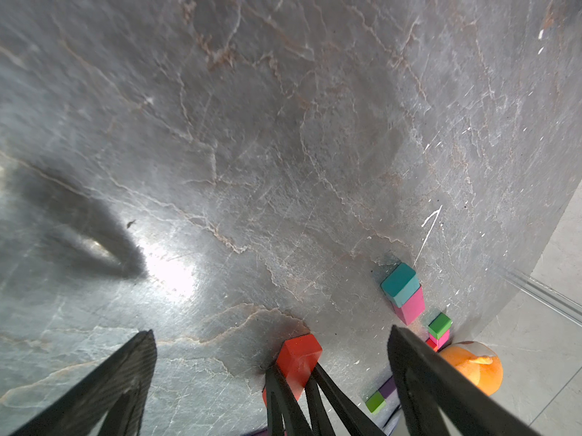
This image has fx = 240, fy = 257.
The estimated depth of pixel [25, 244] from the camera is seven centimetres.
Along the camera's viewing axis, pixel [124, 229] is nine centimetres out.
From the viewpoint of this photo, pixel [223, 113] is nine centimetres away.
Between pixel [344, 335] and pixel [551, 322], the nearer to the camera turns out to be pixel [344, 335].
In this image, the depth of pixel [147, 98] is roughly seven centimetres.
